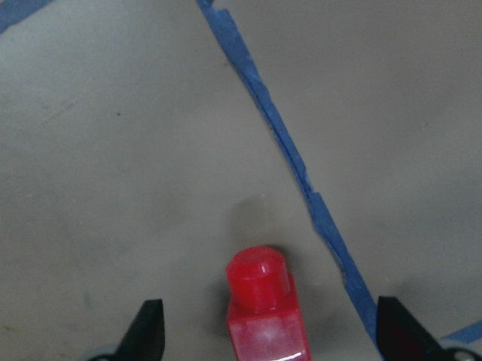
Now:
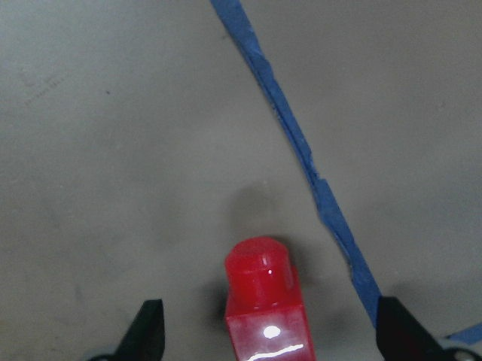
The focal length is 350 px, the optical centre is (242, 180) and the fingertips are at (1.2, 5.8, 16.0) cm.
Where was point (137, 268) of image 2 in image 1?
[143, 276]
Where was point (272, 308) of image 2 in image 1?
[270, 312]
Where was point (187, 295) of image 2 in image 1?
[191, 300]
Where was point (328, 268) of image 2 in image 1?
[323, 274]
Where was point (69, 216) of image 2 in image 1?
[80, 228]
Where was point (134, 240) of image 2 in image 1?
[140, 249]
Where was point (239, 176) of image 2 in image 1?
[239, 190]
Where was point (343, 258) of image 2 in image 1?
[337, 265]
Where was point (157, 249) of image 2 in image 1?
[162, 257]
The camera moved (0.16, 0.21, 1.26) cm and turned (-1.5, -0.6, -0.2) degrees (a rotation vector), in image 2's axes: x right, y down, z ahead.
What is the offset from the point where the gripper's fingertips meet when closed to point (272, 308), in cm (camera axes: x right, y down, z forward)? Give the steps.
In image 1: (270, 312)
Lens distortion: small
Without the rotation = (270, 312) rotated by (1.5, 0.6, 0.2) degrees = (273, 302)
Shift in y = 302 - 308 = -6 px, too small to triangulate
Depth ~ 13.4 cm
Right of the camera = (x - centre x) * depth / focal length = (272 - 242) * 13.4 / 350 = 1.1 cm
Down from the camera = (y - centre y) * depth / focal length = (308 - 180) * 13.4 / 350 = 4.9 cm
Offset = (right, down, depth) - fingertips = (1.1, 4.9, 13.4) - (1.2, 5.8, 16.0) = (-0.1, -0.9, -2.6) cm
Would the fingertips close on that exact spot? maybe
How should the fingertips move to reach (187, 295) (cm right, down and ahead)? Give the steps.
In image 1: (191, 300)
Lens distortion: small
Without the rotation = (191, 300) rotated by (1.5, 0.6, 0.2) degrees = (195, 290)
Shift in x = 195 - 187 = 8 px, too small to triangulate
Depth ~ 16.8 cm
Right of the camera = (x - centre x) * depth / focal length = (187 - 242) * 16.8 / 350 = -2.6 cm
Down from the camera = (y - centre y) * depth / focal length = (295 - 180) * 16.8 / 350 = 5.5 cm
Offset = (right, down, depth) - fingertips = (-2.6, 5.5, 16.8) - (1.2, 5.8, 16.0) = (-3.8, -0.3, 0.8) cm
Would the fingertips close on that exact spot? maybe
